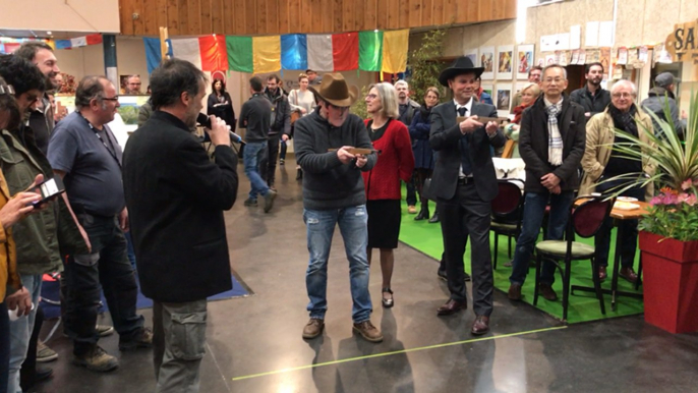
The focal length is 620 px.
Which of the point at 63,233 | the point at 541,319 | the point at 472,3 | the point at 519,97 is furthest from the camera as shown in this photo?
the point at 472,3

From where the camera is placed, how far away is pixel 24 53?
3.89 m

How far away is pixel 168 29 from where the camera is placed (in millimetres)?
11648

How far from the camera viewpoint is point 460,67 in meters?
4.04

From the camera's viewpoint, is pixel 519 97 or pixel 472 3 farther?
pixel 472 3

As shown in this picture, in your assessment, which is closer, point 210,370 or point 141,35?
point 210,370

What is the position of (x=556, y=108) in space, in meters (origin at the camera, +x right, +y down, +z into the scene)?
(1.50, -0.64, 4.46)

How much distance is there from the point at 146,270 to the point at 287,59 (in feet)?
31.7

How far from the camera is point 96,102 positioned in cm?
346

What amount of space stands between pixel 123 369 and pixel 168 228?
1560 millimetres

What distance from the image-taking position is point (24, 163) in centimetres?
256

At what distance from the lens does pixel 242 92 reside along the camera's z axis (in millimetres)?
14094

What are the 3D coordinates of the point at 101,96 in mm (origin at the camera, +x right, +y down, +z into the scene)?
(-1389, -562, 3459)

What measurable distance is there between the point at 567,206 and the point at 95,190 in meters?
3.26

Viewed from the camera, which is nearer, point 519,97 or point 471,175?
point 471,175

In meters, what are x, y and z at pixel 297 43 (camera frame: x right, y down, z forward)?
(-0.97, -2.90, 11.69)

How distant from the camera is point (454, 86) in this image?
163 inches

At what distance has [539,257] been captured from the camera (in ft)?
14.8

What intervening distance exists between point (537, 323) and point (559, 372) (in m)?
0.75

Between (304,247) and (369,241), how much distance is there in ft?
6.42

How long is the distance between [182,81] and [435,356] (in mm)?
2250

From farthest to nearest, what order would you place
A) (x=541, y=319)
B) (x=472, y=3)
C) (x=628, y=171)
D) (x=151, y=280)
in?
(x=472, y=3), (x=628, y=171), (x=541, y=319), (x=151, y=280)

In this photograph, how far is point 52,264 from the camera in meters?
2.60
